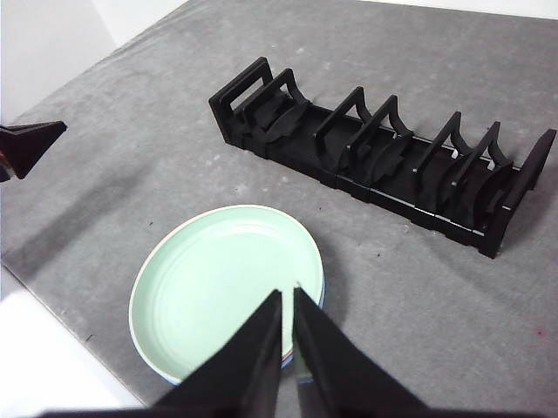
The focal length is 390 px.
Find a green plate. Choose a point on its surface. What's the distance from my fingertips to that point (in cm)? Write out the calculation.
Where the fingertips would meet: pixel (289, 302), depth ≈ 12.3 cm
Green plate: pixel (204, 279), depth ≈ 43.6 cm
Forward = object depth − fingertip depth = 43.6 − 12.3 = 31.3 cm
Right of the fingertips ≈ -9.1 cm
Down from the fingertips ≈ 5.0 cm
Straight-line distance = √(forward² + right² + down²) = √(31.3² + (-9.1)² + 5.0²) = 33.0 cm
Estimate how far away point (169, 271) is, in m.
0.443
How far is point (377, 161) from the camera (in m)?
0.483
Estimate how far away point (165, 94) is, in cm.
73.7
